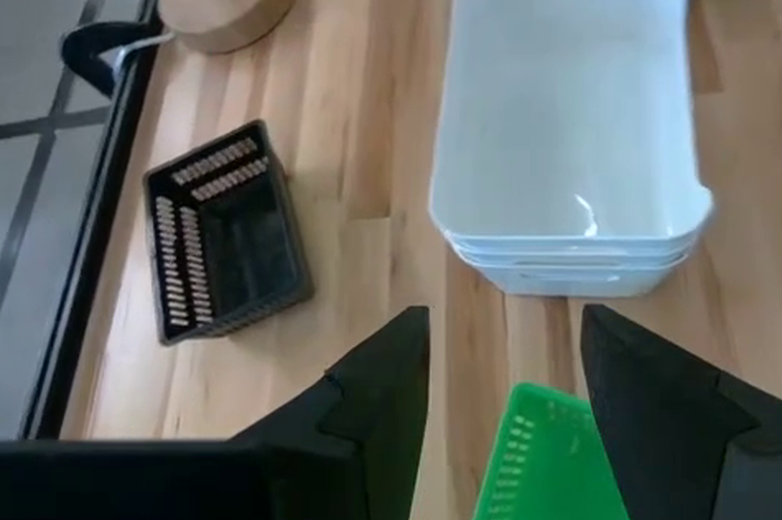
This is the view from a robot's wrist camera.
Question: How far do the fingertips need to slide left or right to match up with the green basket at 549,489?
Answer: Something like 4.1cm to the right.

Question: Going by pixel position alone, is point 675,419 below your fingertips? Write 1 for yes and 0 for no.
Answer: 1.

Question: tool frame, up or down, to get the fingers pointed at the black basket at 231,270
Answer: You'd move down.

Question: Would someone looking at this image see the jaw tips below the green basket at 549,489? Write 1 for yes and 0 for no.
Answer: 0.

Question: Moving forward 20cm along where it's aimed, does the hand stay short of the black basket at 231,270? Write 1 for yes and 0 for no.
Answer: 1

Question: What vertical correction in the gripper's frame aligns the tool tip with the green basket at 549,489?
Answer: It's 19.6cm down.

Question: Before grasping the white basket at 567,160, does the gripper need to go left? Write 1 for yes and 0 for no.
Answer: 0

